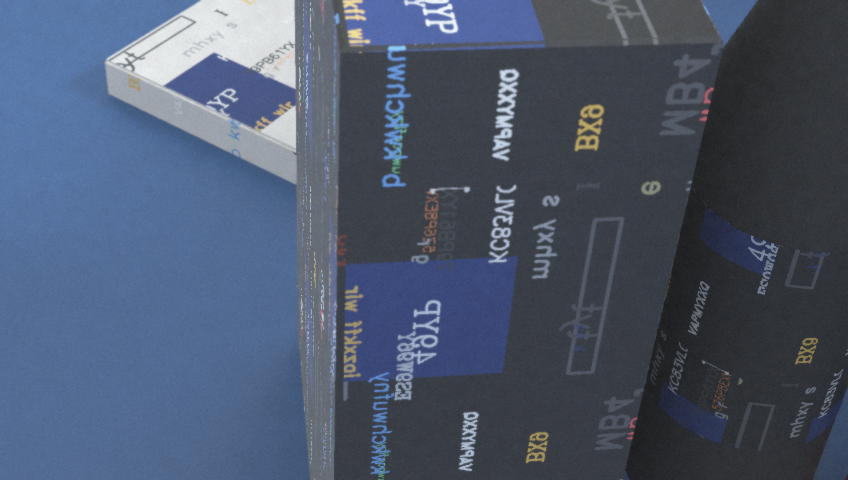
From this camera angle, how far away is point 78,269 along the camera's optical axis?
0.486m

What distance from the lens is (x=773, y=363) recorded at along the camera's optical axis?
1.192ft

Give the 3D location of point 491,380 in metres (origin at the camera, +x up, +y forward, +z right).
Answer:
(-0.029, 0.278, 0.014)

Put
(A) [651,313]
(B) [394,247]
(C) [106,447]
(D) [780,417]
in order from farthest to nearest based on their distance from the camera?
1. (C) [106,447]
2. (D) [780,417]
3. (A) [651,313]
4. (B) [394,247]

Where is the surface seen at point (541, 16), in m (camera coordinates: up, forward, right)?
(0.038, 0.231, 0.020)

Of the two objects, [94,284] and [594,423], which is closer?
[594,423]

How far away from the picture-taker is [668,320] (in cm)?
38.0

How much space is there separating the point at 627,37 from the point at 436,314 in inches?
2.67

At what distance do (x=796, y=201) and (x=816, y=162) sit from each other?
0.039 feet

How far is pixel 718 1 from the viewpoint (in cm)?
65.0

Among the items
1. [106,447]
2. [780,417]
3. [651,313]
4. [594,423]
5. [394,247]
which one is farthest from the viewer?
[106,447]

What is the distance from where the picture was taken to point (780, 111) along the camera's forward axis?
322 millimetres

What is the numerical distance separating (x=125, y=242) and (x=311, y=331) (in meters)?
0.156

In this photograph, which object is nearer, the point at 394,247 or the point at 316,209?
the point at 394,247

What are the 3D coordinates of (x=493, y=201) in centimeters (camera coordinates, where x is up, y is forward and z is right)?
(0.7, 24.6, 1.3)

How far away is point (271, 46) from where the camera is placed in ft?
1.872

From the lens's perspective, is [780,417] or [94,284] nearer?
[780,417]

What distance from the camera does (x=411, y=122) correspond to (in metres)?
0.232

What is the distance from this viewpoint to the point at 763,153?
0.326 meters

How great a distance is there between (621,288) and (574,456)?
50mm

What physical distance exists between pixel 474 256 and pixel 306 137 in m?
0.103

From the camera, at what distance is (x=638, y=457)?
16.44 inches

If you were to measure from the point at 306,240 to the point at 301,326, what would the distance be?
0.224ft
